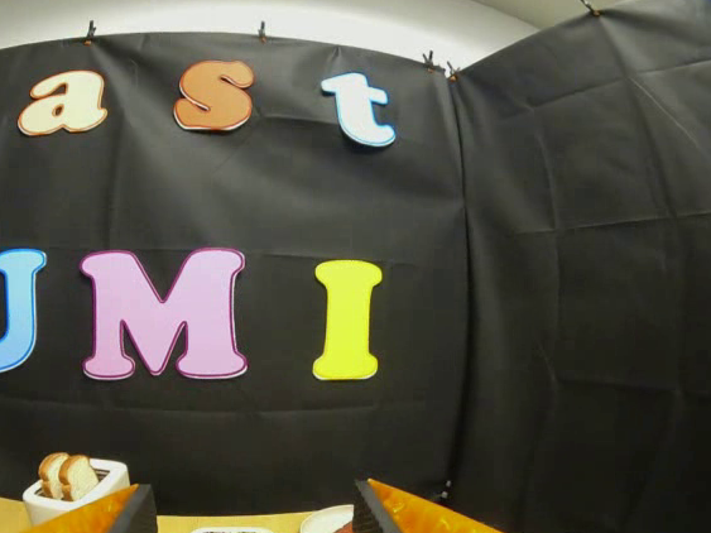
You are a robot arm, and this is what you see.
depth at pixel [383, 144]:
113.0 cm
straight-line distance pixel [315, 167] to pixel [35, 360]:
84.2 cm
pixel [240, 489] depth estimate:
74.2 cm
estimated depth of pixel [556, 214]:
93.6 cm
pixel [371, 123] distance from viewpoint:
115.0 cm
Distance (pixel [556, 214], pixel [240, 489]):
105.5 cm
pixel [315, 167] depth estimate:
100.6 cm
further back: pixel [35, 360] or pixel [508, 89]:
Pixel [508, 89]
